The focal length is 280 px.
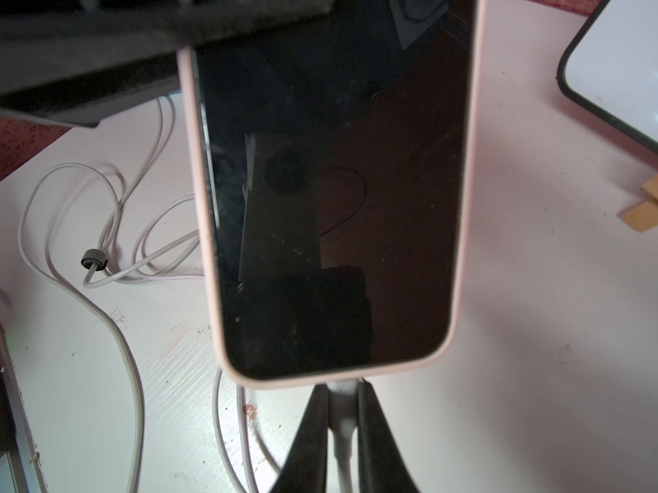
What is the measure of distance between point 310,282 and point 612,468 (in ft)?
0.797

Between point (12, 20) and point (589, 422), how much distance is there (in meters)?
0.304

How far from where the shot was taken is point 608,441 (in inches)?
6.95

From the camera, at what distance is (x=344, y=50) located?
0.066 meters

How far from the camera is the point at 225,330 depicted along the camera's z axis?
76 mm

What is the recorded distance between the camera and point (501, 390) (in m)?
0.199

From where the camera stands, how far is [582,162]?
0.252 m

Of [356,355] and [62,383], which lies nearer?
[356,355]

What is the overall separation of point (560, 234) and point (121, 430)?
0.408m

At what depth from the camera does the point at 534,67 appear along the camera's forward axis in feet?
1.008

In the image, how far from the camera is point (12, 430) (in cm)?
26.3

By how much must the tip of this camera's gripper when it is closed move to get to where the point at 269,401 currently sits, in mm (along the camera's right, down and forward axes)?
(-52, 68, 132)

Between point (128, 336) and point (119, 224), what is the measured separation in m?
0.134

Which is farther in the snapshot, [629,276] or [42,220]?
[42,220]

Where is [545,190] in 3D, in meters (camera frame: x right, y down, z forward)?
(0.202, -0.049, 0.250)

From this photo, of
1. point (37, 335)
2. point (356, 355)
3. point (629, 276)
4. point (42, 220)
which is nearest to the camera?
point (356, 355)

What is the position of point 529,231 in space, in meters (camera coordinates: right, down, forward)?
(0.178, -0.012, 0.238)

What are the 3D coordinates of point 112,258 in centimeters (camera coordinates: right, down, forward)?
(-24.2, 1.2, 31.9)

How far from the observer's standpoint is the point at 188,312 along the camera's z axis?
27.5 centimetres

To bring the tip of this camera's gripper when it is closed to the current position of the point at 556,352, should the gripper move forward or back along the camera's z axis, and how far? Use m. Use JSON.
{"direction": "forward", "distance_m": 0.105}

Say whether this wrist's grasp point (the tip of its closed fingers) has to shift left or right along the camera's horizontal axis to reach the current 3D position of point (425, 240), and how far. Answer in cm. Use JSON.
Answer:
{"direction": "right", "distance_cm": 2.3}

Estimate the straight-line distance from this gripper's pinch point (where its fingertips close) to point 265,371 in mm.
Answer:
32

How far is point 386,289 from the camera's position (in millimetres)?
79

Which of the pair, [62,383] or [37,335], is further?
[37,335]

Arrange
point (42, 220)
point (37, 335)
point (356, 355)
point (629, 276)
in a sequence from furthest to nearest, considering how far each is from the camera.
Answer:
point (42, 220) → point (37, 335) → point (629, 276) → point (356, 355)

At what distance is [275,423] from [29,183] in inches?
18.35

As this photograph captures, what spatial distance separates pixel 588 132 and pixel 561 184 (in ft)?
0.219
